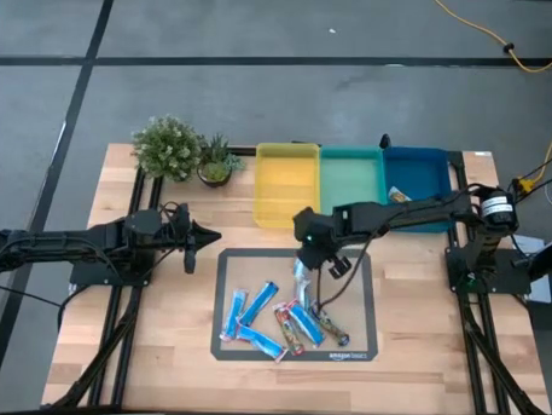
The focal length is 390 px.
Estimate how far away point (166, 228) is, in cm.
91.6
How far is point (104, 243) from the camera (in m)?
0.85
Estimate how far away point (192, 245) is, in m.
0.92
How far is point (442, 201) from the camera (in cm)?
69.4
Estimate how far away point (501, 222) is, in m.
0.68
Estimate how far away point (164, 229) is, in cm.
91.2
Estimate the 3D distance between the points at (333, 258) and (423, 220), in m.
0.26
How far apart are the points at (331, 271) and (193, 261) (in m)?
0.32
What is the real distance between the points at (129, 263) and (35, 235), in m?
0.20
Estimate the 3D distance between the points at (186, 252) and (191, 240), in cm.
4.0
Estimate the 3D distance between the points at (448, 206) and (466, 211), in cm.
3.1
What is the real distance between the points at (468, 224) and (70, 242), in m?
0.82
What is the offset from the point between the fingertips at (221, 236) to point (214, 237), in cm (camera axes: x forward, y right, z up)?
-2.1, -1.4, -0.2
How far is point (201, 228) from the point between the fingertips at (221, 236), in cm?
5.7
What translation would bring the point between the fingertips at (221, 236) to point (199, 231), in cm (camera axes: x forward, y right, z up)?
-2.5, -5.0, 1.3
